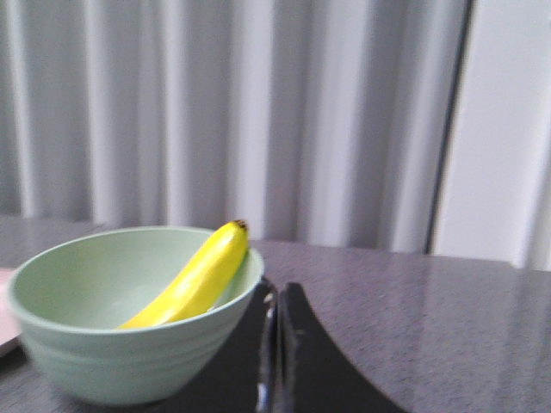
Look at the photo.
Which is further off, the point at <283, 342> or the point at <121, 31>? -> The point at <121, 31>
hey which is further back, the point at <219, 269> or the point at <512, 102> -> The point at <512, 102>
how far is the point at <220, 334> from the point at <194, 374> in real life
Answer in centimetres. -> 3.5 centimetres
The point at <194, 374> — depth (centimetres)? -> 30.6 centimetres
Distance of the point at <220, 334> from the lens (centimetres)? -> 30.4 centimetres
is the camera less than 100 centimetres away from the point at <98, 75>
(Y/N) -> Y
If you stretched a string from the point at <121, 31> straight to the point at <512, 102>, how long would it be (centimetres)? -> 60.9 centimetres
